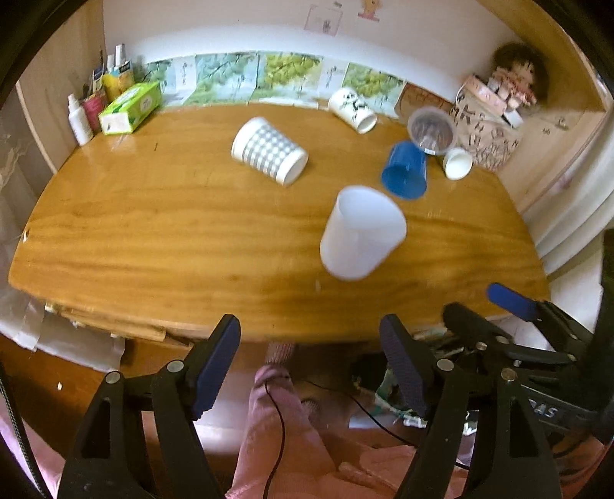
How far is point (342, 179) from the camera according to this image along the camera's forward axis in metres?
0.333

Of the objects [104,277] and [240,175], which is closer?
[104,277]

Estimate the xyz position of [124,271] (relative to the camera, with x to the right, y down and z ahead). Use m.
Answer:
(-0.210, 0.018, 0.211)

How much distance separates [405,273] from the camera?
0.274 meters

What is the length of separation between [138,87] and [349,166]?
0.483 meters

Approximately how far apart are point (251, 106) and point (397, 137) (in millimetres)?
316

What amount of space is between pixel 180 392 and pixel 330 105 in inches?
19.45

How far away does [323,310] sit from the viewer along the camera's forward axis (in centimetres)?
23.6

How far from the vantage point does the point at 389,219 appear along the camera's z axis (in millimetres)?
204

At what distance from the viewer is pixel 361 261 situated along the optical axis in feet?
0.712

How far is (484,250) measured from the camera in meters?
0.329

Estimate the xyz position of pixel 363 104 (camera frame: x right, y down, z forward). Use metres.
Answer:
(0.108, -0.290, 0.374)

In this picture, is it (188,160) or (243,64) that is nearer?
(188,160)

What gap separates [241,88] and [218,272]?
46.7cm

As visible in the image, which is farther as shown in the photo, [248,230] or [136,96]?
[136,96]

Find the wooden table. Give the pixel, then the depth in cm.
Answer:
(154, 230), 24.2 cm

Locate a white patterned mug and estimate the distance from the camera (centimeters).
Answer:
(351, 109), 37.6 centimeters

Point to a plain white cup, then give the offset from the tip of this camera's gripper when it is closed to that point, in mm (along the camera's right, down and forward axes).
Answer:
[361,232], offset (43, -53, 51)

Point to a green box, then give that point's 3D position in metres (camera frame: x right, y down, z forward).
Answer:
[131,108], at (-0.330, -0.277, 0.281)

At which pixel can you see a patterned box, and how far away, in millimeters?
(487, 134), 394 millimeters

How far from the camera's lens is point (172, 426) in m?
0.045

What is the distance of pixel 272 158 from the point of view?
26.5 centimetres
